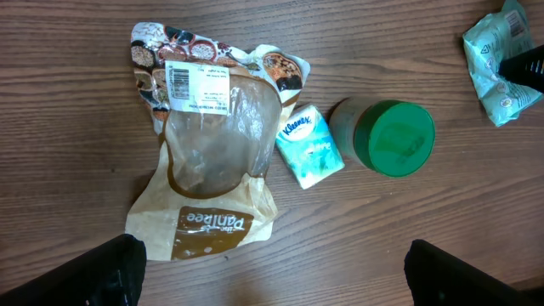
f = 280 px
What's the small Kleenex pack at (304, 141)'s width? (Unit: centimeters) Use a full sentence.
A grasp on the small Kleenex pack at (304, 141) requires a jaw opening of about 5.2 centimeters.
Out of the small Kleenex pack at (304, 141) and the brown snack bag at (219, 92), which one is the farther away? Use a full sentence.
Out of the small Kleenex pack at (304, 141) and the brown snack bag at (219, 92), the one further from the camera is the small Kleenex pack.
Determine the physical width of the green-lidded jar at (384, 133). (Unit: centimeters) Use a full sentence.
The width across the green-lidded jar at (384, 133) works out to 6.0 centimeters.
